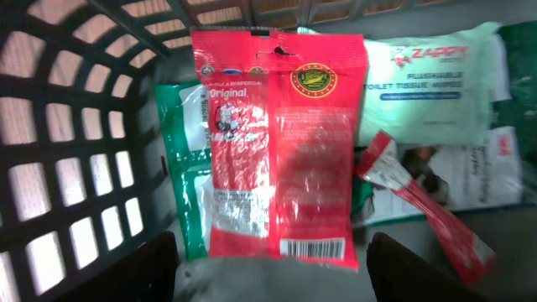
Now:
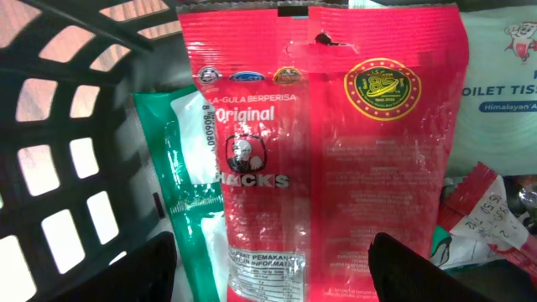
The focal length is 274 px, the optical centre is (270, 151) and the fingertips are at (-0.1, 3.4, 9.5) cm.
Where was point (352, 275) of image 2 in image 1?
[297, 206]
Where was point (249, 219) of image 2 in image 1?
[228, 165]
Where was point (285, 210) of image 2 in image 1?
[252, 158]
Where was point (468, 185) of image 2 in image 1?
[373, 146]
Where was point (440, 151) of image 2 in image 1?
[350, 118]
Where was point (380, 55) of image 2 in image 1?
[314, 61]
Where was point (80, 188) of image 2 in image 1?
[113, 143]
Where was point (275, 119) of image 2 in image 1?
[246, 96]
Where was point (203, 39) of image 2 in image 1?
[204, 47]
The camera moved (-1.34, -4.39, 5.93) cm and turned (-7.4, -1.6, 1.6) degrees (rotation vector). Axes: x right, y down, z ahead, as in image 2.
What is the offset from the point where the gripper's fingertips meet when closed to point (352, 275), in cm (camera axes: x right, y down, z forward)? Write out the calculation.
Match in image 1: (297, 206)
Lens distortion: small
Without the rotation = (297, 206) rotated by (7.4, 1.6, -1.6) degrees = (305, 169)
Parallax in y = 169 - 275 = -106 px
Pixels from centre = 169 - 151 = 18 px
Depth = (focal length * move down - pixels from centre * move ahead) / parallax = (274 * (-4.39) - 18 * 5.93) / (-106) = (-1202.86 - 106.74) / (-106) = -1309.6 / (-106) = 12.4 cm
Right of the camera = (x - centre x) * depth / focal length = (352 - 270) * 12.4 / 274 = 3.7 cm
Down from the camera = (y - centre y) * depth / focal length = (275 - 151) * 12.4 / 274 = 5.6 cm
Offset = (right, down, depth) - fingertips = (3.7, 5.6, 12.4) - (-0.1, 3.4, 9.5) = (3.8, 2.2, 2.9) cm
Between the fingers? no
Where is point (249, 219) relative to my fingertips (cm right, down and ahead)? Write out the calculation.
Match in image 1: (228, 165)
Lens distortion: small
Without the rotation = (228, 165) rotated by (7.4, 1.6, -1.6) degrees = (236, 131)
Parallax in y = 131 - 219 = -88 px
Pixels from centre = 131 - 151 = -20 px
Depth = (focal length * move down - pixels from centre * move ahead) / parallax = (274 * (-4.39) - (-20) * 5.93) / (-88) = (-1202.86 - (-118.6)) / (-88) = -1084.26 / (-88) = 12.3 cm
Right of the camera = (x - centre x) * depth / focal length = (249 - 270) * 12.3 / 274 = -0.9 cm
Down from the camera = (y - centre y) * depth / focal length = (219 - 151) * 12.3 / 274 = 3.1 cm
Offset = (right, down, depth) - fingertips = (-0.9, 3.1, 12.3) - (-0.1, 3.4, 9.5) = (-0.8, -0.3, 2.8) cm
Between the fingers? no
